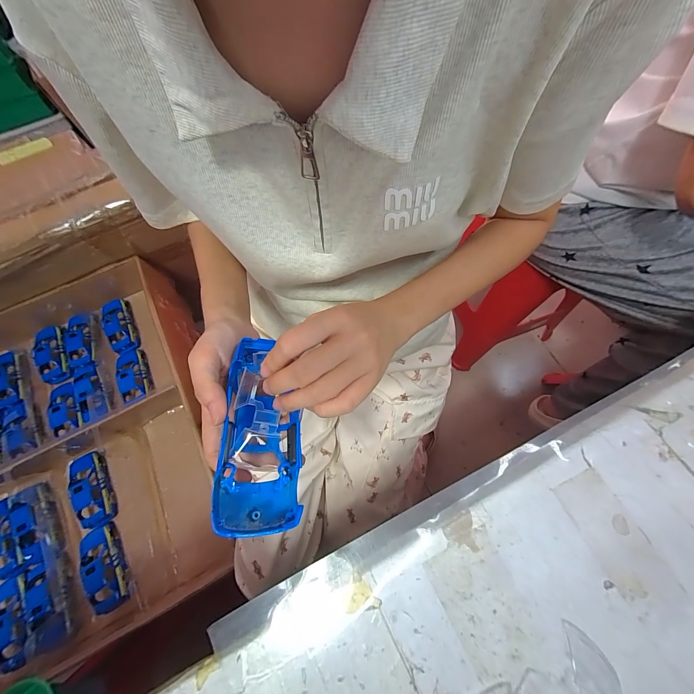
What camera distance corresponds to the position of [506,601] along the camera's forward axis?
0.203 metres

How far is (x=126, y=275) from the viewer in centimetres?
69.9

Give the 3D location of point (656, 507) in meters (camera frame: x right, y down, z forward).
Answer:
(0.228, 0.118, 0.218)

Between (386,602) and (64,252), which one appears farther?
(64,252)

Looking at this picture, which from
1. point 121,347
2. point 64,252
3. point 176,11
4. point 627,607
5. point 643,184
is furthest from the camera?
point 121,347

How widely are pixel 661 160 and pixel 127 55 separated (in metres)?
0.543

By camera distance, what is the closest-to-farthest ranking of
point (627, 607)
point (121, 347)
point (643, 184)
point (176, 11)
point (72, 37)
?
point (176, 11) → point (72, 37) → point (627, 607) → point (643, 184) → point (121, 347)

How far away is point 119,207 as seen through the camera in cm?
50.8

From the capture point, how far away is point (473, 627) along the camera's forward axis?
19.9cm

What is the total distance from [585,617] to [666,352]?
48.0 centimetres

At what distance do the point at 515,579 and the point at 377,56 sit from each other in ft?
1.060

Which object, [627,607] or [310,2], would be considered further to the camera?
[627,607]

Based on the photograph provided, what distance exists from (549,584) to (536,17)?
0.336 metres

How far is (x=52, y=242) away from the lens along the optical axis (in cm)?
50.1

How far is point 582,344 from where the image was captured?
1023mm

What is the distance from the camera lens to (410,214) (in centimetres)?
22.6

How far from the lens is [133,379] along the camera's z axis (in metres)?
0.588

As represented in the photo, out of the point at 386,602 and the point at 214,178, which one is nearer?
the point at 386,602

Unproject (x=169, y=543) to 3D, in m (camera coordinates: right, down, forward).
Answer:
(-0.312, 0.344, 0.518)

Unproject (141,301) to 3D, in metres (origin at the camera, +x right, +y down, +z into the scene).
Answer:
(-0.487, -0.109, 0.699)

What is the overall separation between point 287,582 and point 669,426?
319 millimetres

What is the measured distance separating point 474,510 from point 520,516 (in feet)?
0.108

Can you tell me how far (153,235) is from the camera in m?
0.598
